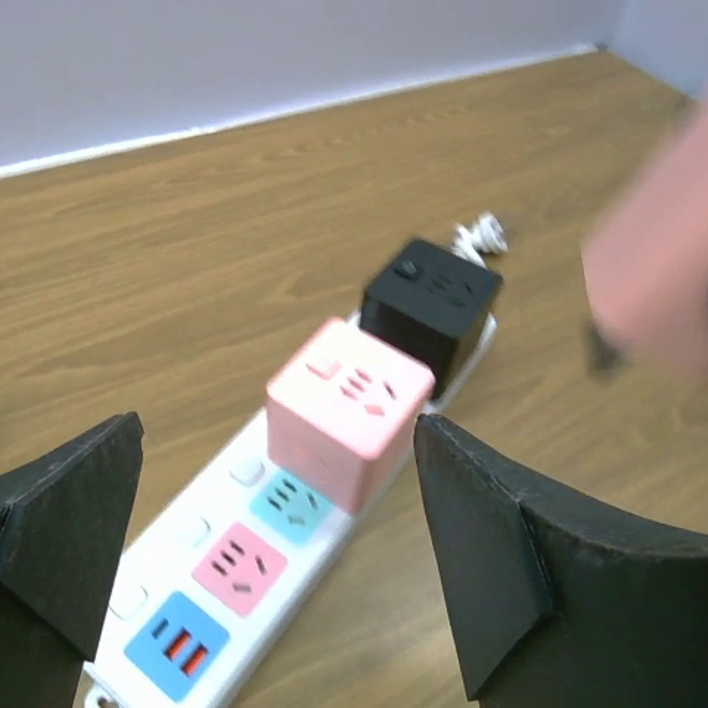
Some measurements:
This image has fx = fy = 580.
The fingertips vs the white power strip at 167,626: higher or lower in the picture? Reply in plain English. In the picture, the fingertips appear higher than the white power strip at 167,626.
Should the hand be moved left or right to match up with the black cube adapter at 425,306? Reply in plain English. In this image, the black cube adapter at 425,306 sits on the gripper's right.
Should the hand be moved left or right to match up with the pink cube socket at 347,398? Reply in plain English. In this image, the pink cube socket at 347,398 sits on the gripper's right.
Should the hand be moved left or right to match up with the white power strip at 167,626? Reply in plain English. In this image, the white power strip at 167,626 sits on the gripper's left.
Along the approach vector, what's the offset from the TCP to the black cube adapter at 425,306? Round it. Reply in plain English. The along-axis distance from the fingertips to the black cube adapter at 425,306 works out to 13 cm.
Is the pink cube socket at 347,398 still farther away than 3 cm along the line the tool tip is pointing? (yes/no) Yes
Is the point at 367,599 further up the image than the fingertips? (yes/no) No.
